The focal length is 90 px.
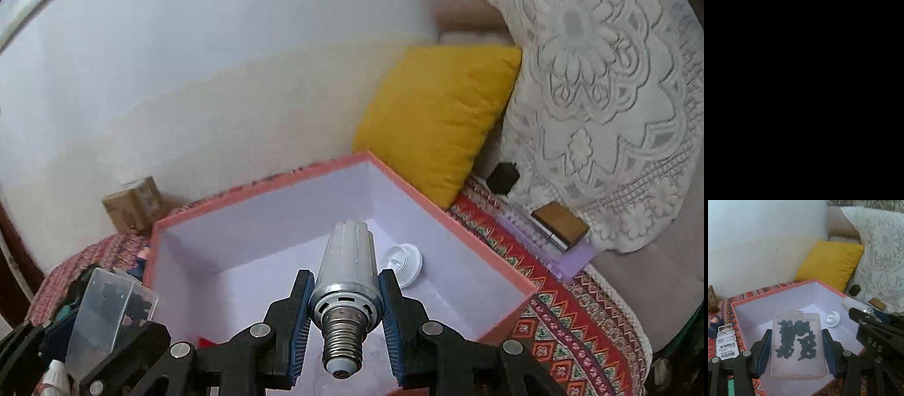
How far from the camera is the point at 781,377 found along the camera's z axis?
65 mm

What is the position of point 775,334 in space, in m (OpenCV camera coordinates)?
(-0.032, 0.039, 0.093)

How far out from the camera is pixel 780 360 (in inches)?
3.01

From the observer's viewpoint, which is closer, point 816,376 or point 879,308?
point 816,376

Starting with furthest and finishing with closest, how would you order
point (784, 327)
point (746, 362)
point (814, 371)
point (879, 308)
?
point (879, 308) → point (784, 327) → point (814, 371) → point (746, 362)

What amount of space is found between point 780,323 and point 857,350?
310 mm

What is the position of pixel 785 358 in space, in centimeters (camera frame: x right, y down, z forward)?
(-1.8, 5.8, 7.8)

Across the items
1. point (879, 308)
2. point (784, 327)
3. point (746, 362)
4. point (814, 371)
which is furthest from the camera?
point (879, 308)

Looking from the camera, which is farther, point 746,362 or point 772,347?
point 772,347

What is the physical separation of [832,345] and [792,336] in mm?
40

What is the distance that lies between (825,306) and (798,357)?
0.358 meters

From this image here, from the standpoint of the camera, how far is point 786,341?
8.9cm

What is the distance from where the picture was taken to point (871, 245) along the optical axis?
0.413 metres

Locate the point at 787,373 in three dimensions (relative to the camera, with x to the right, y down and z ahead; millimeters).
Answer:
(-15, 71, 69)

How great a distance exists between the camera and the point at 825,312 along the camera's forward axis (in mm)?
431

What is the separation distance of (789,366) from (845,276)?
576 millimetres

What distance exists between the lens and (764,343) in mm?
77

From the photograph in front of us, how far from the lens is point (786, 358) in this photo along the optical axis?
0.256 ft

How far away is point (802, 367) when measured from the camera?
73 millimetres

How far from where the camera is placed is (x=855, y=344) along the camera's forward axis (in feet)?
0.951

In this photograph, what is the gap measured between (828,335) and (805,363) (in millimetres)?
37

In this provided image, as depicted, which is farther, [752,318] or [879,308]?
[879,308]
